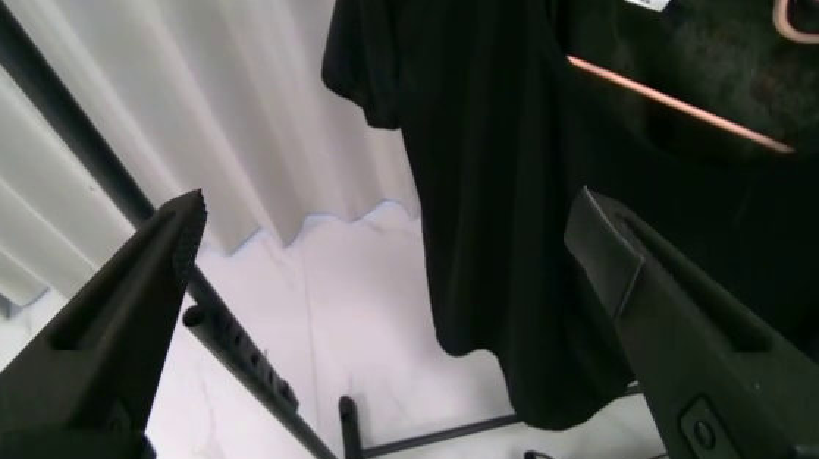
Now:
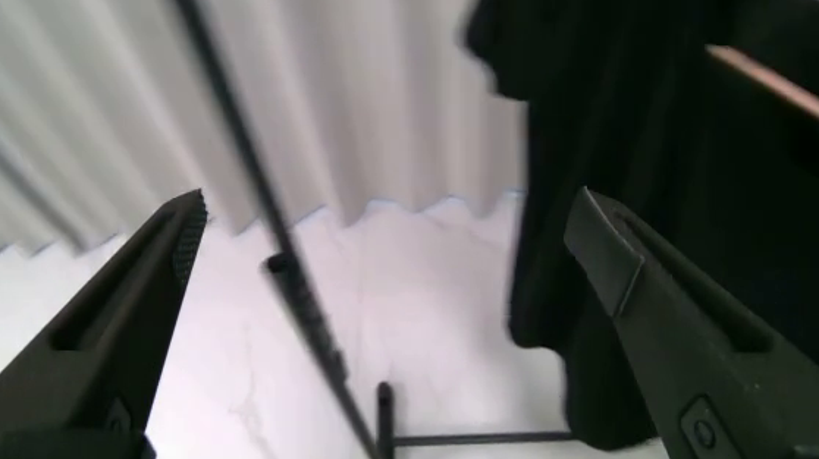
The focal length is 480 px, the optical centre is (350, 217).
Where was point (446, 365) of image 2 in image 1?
[403, 369]
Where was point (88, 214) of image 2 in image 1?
[11, 275]
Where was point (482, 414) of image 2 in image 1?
[443, 409]
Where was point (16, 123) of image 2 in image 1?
out of view
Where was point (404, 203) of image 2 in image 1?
[340, 213]
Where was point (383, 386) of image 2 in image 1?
[344, 400]
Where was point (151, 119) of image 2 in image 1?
[64, 168]
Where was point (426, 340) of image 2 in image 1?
[380, 347]
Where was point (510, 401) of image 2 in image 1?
[466, 392]
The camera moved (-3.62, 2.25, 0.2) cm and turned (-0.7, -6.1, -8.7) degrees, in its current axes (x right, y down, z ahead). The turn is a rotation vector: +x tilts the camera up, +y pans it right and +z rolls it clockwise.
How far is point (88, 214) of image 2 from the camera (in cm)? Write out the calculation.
Match in image 1: (11, 275)
Lens distortion: small
With the camera's turn undone = (11, 275) rotated by (0.7, 6.1, 8.7) degrees = (79, 221)
Parallax in x = 79 - 88 = -9 px, too small to triangulate
Estimated depth ≈ 149.6 cm
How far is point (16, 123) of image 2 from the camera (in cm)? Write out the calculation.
Match in image 1: out of view, so can't triangulate
Estimated depth ≈ 122.6 cm
